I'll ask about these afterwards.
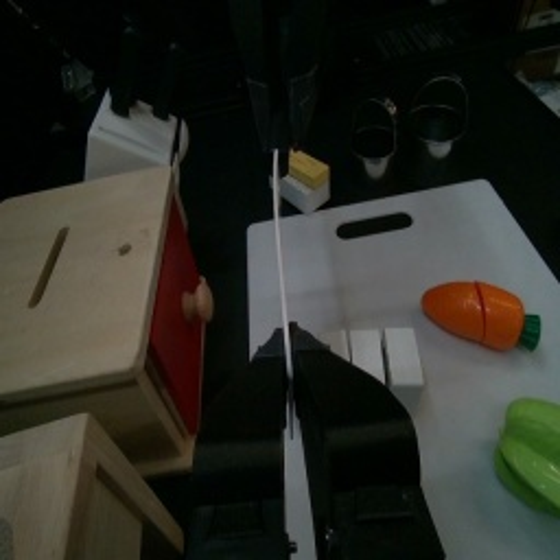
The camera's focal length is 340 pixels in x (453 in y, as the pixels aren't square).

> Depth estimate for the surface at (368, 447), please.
7.3 cm
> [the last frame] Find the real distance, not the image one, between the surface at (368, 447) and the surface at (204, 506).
3.6 cm
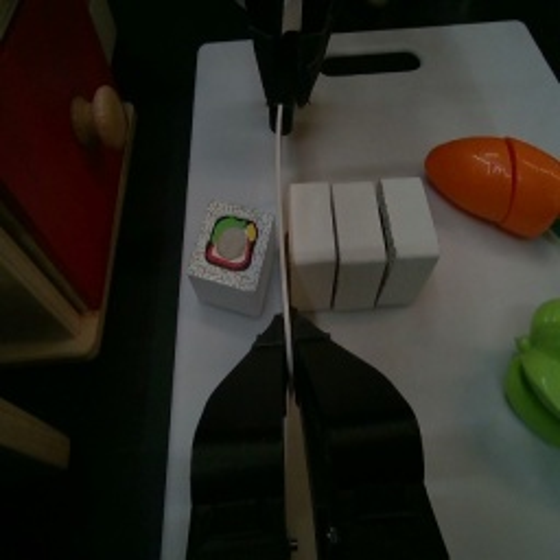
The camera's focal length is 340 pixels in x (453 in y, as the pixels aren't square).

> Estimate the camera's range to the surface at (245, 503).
7.1 cm
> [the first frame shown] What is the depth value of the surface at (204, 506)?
7.1 cm
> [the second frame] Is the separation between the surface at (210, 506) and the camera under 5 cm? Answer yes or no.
No
